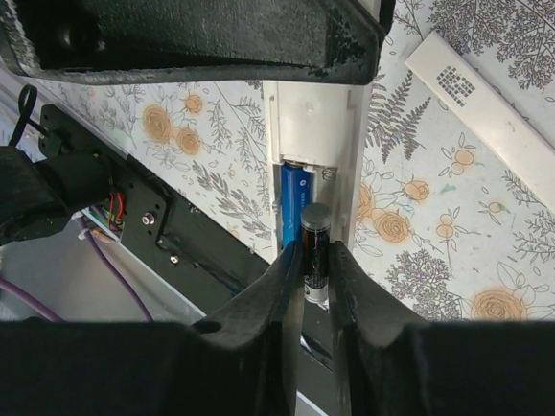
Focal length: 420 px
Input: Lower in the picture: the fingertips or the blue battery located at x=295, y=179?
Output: The fingertips.
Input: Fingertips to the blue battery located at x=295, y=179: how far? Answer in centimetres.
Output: 2.9 cm.
